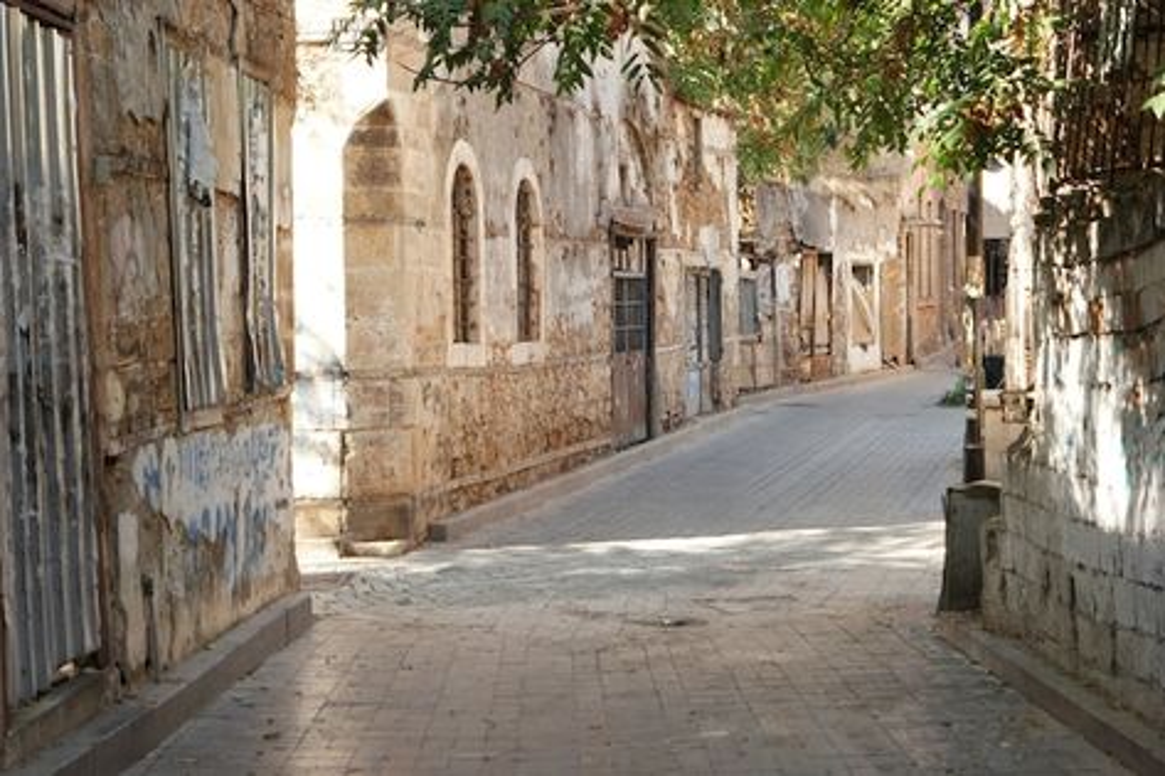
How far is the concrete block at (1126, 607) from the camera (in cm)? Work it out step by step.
Edges: (1127, 581), (1125, 628)
Actual size ≈ 17.4 cm
Size in the image = √((1127 − 1125)² + (628 − 581)²) = 47 px
Focal length ≈ 1860 px
Depth = focal length × actual size / size in the image = 1860 × 17.4 / 47 = 688.6 cm
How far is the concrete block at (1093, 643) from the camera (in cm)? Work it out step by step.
Edges: (1077, 616), (1116, 671)
Actual size ≈ 26.7 cm
Size in the image = √((1116 − 1077)² + (671 − 616)²) = 67 px
Depth = focal length × actual size / size in the image = 1860 × 26.7 / 67 = 741.2 cm
